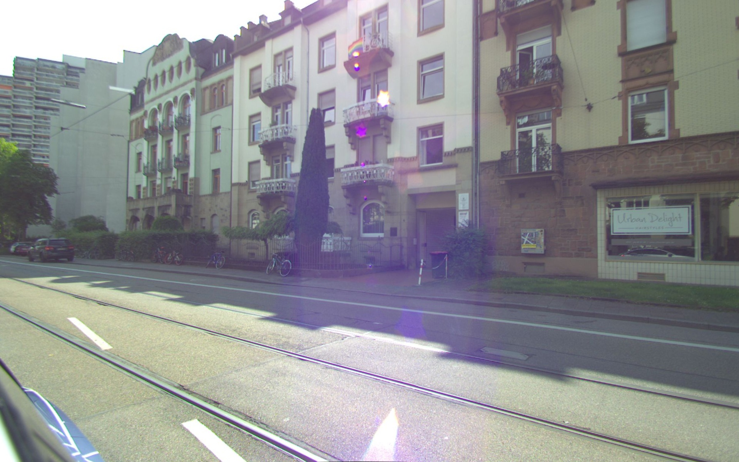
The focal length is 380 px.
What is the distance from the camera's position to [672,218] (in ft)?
44.8

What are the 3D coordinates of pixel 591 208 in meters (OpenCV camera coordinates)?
(9.02, -0.82, 15.23)

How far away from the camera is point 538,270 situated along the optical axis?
16.5 meters

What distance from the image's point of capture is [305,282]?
15170 mm

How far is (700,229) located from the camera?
518 inches

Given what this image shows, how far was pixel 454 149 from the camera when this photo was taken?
61.8 ft

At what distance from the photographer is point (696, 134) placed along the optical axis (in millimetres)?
13356

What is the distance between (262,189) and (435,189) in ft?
46.5

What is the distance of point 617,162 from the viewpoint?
1471cm

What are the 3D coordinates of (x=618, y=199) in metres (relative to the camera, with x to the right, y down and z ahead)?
(10.13, -1.18, 15.25)

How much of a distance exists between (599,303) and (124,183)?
2063 inches

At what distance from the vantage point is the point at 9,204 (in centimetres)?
4495

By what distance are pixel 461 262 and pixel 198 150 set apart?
26.8 metres

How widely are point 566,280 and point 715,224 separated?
8785mm

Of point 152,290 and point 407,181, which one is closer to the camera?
point 152,290

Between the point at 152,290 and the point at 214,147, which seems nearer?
the point at 152,290

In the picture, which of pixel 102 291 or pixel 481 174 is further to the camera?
pixel 481 174

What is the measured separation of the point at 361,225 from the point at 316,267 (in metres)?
5.71

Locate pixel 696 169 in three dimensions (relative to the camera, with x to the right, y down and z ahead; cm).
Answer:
(1154, -203, 1330)

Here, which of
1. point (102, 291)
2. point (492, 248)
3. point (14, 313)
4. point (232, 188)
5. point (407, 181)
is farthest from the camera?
point (232, 188)

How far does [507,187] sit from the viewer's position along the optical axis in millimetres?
16699

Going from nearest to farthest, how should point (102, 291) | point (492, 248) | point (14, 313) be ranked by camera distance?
point (14, 313)
point (102, 291)
point (492, 248)

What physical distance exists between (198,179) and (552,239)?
93.1 feet
